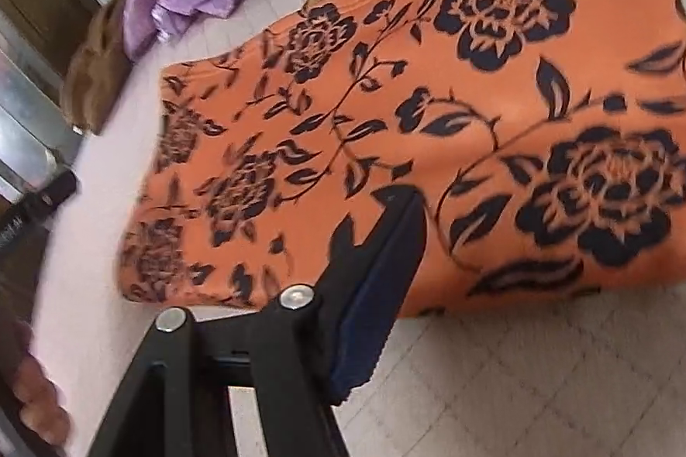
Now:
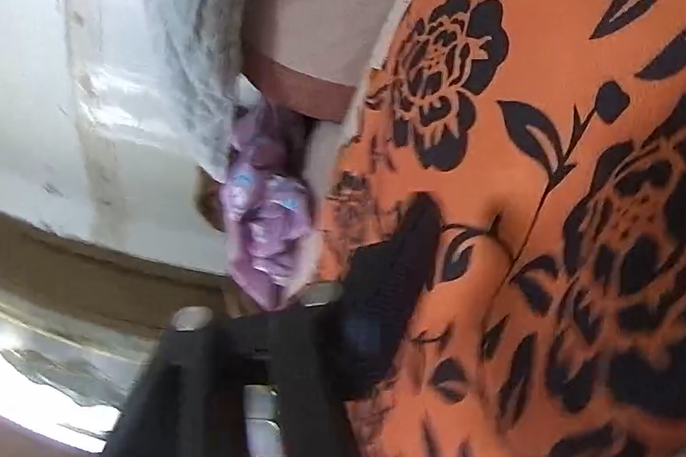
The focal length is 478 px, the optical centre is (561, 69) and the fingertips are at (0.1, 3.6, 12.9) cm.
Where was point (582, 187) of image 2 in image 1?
[571, 135]
